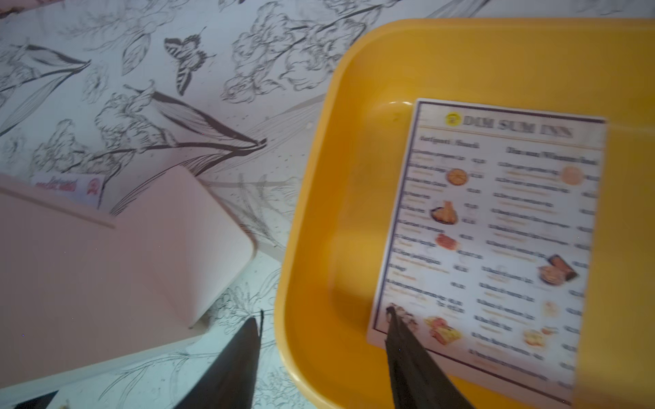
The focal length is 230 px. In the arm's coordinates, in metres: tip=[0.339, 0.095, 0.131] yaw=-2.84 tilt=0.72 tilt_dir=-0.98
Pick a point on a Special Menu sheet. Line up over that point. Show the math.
Special Menu sheet: pixel (485, 271)
Where the gripper would land: (354, 291)
Offset right in the image: about 0.105 m
Offset up in the image: about 0.019 m
Image right, in the arm's axes = (cos(yaw), sin(yaw)) = (cos(-2.84), sin(-2.84)) = (-0.955, -0.297)
Image up, in the arm's axes = (-sin(yaw), cos(yaw)) = (0.297, -0.955)
Move = offset right * image right + offset up * image up = 0.105 * (-0.955, -0.297) + 0.019 * (0.297, -0.955) = (-0.095, -0.049) m
New position = tip + move = (0.339, 0.095) + (-0.095, -0.049) = (0.244, 0.046) m
Distance to move = sqrt((-0.095)^2 + (-0.049)^2) = 0.107 m
Lined up before the move (within 0.02 m)? 0.107 >= 0.02, so no
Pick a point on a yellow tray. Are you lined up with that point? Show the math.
Yellow tray: pixel (560, 65)
Where the gripper would land: (354, 291)
Offset right in the image: about 0.152 m
Offset up in the image: about 0.151 m
Image right, in the arm's axes = (cos(yaw), sin(yaw)) = (cos(-2.84), sin(-2.84)) = (-0.955, -0.297)
Image up, in the arm's axes = (-sin(yaw), cos(yaw)) = (0.297, -0.955)
Move = offset right * image right + offset up * image up = 0.152 * (-0.955, -0.297) + 0.151 * (0.297, -0.955) = (-0.100, -0.189) m
New position = tip + move = (0.339, 0.095) + (-0.100, -0.189) = (0.239, -0.094) m
Distance to move = sqrt((-0.100)^2 + (-0.189)^2) = 0.214 m
Lined up (within 0.02 m)? 0.214 >= 0.02, so no
